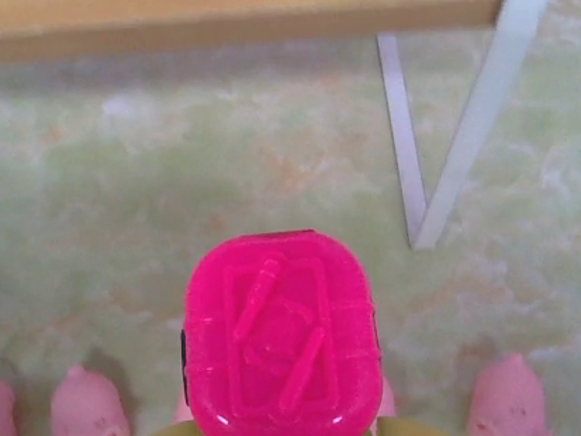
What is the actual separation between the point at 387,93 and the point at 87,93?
188 mm

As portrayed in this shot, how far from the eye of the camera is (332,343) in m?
0.066

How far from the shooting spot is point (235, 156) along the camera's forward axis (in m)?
0.321

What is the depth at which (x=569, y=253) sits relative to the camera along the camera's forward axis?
11.24 inches

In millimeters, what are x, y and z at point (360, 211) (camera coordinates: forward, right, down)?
(301, 38, -3)

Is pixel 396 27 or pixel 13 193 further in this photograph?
pixel 13 193

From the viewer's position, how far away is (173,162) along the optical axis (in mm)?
320

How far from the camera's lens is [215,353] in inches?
2.60

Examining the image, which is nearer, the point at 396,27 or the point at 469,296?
the point at 396,27

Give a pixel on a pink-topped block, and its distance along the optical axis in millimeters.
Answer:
(279, 369), 65 millimeters

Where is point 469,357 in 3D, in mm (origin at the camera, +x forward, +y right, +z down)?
(262, 86, 68)

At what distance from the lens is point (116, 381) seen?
0.860ft

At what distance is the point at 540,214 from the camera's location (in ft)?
0.974

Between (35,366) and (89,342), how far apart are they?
2.8 cm

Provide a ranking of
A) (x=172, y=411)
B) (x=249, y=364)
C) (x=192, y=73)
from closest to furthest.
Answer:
(x=249, y=364), (x=172, y=411), (x=192, y=73)

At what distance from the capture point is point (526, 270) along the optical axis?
11.09 inches

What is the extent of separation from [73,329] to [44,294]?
27mm

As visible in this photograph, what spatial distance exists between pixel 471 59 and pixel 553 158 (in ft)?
0.272
